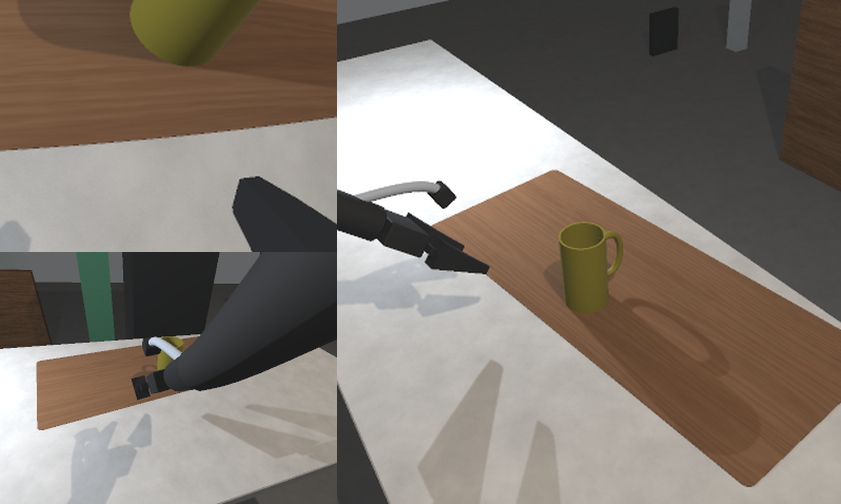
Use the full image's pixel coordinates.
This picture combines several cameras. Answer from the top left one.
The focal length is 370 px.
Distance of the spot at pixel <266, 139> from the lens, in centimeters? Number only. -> 23.3
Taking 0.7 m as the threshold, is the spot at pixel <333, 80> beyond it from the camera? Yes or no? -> no
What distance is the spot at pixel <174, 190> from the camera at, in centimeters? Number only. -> 19.6
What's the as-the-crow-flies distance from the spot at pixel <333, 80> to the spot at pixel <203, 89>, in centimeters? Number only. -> 12.9
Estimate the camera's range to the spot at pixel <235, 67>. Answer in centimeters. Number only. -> 24.4
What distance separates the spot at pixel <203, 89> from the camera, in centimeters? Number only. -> 22.7
